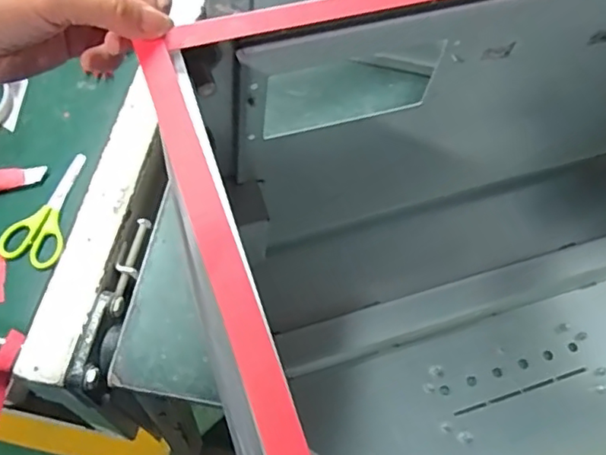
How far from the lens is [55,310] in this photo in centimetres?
54.6

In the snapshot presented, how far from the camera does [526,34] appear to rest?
1.392 feet

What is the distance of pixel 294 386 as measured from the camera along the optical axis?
54.8 cm

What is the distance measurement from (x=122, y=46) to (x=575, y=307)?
1.670 feet

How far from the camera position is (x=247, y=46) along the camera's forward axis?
0.342m

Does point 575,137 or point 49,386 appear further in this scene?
point 575,137

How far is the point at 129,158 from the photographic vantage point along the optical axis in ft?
2.067

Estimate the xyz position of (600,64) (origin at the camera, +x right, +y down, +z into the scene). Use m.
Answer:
(0.240, -0.132, 0.495)

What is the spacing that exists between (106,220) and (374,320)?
0.925ft

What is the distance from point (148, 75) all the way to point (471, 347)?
0.414 meters

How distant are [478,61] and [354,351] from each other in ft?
0.900

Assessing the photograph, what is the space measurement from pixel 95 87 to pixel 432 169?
38.9 cm

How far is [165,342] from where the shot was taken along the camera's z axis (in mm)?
556

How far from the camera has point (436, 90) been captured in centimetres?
44.7

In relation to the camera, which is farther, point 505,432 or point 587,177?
point 587,177

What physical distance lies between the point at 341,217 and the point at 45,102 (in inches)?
14.01

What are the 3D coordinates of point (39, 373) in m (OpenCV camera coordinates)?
(-0.232, 0.129, 0.524)

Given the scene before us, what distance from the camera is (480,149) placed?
0.569 m

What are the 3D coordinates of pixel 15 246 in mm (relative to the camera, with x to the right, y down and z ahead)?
(-281, 19, 579)

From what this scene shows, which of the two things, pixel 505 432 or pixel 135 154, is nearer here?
pixel 505 432

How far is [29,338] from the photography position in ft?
1.758

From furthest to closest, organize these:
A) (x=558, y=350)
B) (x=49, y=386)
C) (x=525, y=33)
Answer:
(x=558, y=350) > (x=49, y=386) > (x=525, y=33)

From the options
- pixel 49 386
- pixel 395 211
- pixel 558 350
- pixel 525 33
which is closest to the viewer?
pixel 525 33
